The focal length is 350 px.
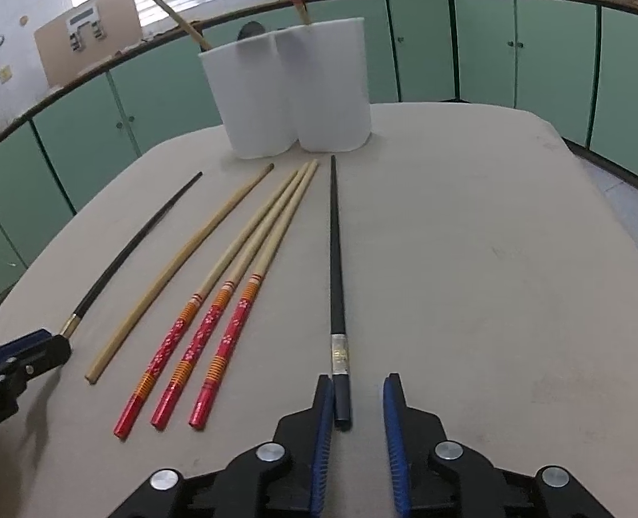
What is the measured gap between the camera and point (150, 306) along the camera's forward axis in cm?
20.0

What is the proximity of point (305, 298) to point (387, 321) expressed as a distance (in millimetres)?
45

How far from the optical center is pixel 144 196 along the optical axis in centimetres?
35.1

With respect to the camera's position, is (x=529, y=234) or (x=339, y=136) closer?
(x=529, y=234)

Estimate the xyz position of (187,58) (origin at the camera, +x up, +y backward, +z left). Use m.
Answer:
(0.903, -1.306, 0.603)

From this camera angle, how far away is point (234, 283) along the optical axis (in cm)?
19.3

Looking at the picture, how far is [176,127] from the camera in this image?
57.67 inches

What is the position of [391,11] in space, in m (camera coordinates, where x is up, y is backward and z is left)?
(1.321, -1.485, -0.332)

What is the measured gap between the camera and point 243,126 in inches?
12.71

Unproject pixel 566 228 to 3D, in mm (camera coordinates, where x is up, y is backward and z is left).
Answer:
(22, -173, -148)

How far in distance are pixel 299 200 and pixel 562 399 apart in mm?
208

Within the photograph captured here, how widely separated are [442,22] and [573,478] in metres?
2.20

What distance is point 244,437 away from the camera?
0.12 m

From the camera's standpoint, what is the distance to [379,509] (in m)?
0.09

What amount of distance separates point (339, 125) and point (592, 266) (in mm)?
232

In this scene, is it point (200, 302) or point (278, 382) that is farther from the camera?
point (200, 302)

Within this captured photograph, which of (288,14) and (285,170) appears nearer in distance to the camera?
(285,170)

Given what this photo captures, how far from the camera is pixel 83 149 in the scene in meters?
1.31

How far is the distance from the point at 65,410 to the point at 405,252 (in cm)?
21.6

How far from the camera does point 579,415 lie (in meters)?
0.09

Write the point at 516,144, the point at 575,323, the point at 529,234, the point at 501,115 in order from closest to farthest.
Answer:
the point at 575,323 → the point at 529,234 → the point at 516,144 → the point at 501,115

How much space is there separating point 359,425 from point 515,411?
59mm

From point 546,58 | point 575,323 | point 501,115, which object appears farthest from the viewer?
point 546,58
